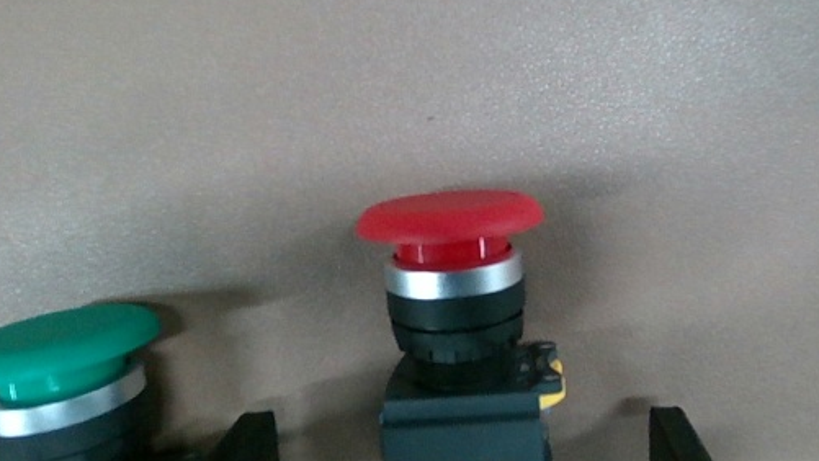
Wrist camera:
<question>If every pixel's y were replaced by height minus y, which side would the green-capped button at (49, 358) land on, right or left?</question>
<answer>Left.</answer>
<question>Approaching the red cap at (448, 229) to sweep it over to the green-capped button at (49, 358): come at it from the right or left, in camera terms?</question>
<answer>Right.</answer>
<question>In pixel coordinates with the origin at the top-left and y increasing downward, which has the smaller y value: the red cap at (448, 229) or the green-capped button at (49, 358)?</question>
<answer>The red cap.</answer>
